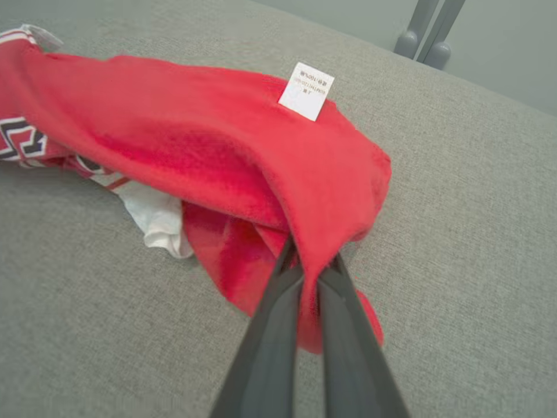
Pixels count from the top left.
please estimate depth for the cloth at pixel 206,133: around 4.7 inches
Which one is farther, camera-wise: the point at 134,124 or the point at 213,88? the point at 213,88
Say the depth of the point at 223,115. around 5.7 inches
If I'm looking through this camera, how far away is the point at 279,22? around 12.9 inches
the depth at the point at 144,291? around 7.3 inches
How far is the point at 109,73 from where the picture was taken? around 6.3 inches
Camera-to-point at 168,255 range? around 7.6 inches
